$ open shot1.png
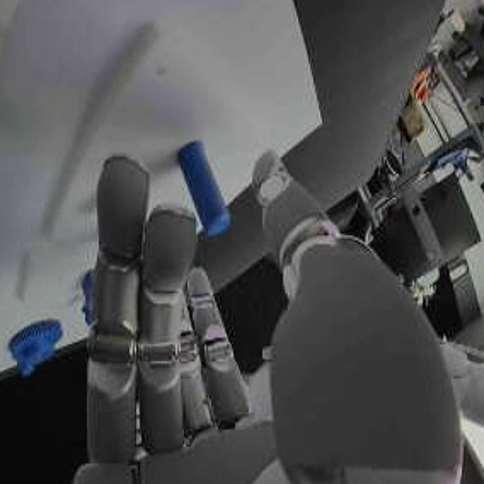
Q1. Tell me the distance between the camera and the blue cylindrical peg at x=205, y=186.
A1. roughly 119 mm

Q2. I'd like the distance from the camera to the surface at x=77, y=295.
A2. roughly 186 mm

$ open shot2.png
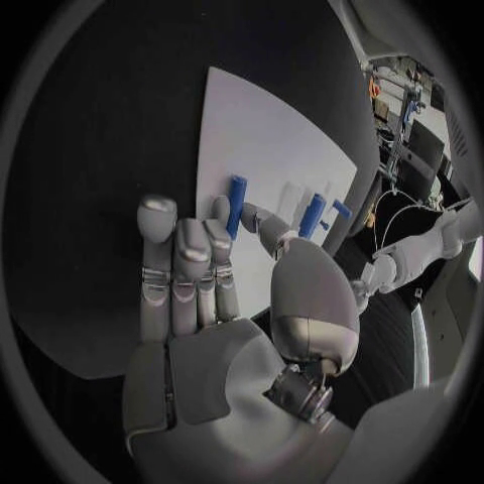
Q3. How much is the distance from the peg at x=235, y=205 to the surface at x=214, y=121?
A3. roughly 60 mm

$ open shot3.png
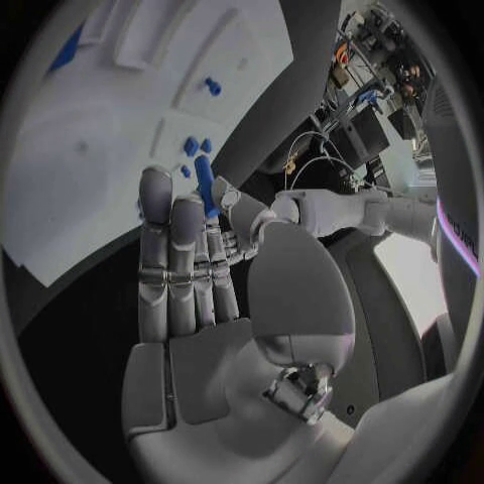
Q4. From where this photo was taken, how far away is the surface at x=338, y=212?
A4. roughly 288 mm

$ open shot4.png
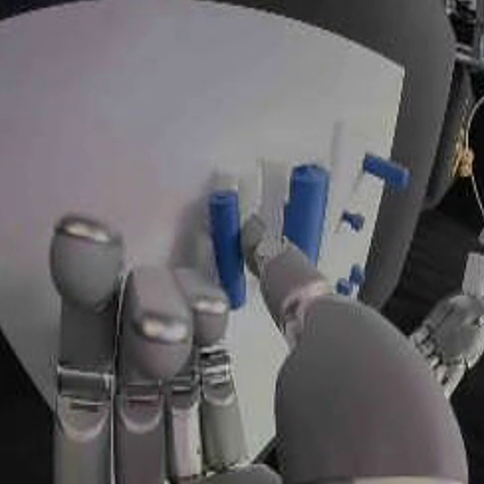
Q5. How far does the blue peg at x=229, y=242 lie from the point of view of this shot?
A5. roughly 133 mm

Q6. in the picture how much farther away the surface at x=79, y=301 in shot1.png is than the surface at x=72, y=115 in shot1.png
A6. roughly 122 mm

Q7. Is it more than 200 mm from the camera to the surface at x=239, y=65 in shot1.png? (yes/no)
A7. no

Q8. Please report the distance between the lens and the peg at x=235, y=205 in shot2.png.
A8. roughly 121 mm

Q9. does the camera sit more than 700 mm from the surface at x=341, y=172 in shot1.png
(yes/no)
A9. no

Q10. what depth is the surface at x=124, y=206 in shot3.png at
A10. roughly 178 mm

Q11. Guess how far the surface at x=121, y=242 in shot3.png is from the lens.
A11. roughly 244 mm

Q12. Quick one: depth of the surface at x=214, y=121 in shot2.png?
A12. roughly 84 mm

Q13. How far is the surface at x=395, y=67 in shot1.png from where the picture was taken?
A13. roughly 168 mm

